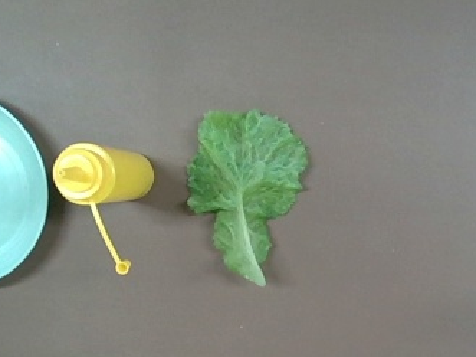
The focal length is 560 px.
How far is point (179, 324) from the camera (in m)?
0.584
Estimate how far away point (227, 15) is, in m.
0.541
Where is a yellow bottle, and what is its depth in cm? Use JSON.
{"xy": [94, 174], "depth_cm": 41.4}
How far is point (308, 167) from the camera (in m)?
0.560
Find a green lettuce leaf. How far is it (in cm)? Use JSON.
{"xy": [250, 160], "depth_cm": 54.4}
